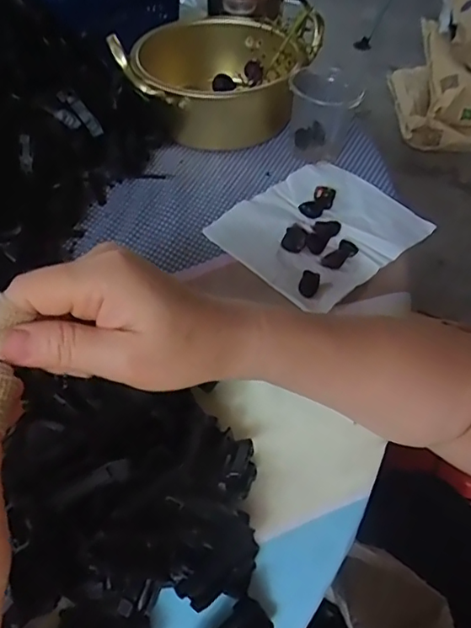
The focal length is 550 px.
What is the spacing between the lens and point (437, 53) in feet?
6.61

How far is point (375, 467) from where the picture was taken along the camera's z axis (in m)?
0.35

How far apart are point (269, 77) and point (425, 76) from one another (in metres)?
1.84

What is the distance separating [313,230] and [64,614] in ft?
1.11

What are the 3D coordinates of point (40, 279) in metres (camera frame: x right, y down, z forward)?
(-0.080, -0.014, 0.224)

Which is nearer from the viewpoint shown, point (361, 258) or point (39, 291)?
point (39, 291)

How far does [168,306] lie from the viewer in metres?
0.23

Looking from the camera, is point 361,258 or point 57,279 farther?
point 361,258

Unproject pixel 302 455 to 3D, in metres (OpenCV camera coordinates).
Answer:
(0.043, 0.091, 0.356)

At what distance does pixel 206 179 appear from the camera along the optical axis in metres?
0.53

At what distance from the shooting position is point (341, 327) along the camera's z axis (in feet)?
1.01

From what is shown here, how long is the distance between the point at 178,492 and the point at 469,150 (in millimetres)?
2117

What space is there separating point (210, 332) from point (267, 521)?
147mm

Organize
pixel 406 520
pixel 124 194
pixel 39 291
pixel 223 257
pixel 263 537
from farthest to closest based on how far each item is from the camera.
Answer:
pixel 406 520, pixel 124 194, pixel 223 257, pixel 263 537, pixel 39 291

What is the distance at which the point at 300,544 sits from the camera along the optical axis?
0.33 metres

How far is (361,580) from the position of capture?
1.597 feet

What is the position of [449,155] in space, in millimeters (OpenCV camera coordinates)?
(826, -614, 2105)

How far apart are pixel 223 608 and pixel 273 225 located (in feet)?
1.01

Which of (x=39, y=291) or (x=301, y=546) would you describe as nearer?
(x=39, y=291)

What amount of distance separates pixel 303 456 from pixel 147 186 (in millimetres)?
302

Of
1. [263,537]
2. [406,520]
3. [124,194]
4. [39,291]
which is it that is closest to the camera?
[39,291]

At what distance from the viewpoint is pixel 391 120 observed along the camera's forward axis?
237.0cm

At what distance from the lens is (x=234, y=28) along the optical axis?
1.977 ft
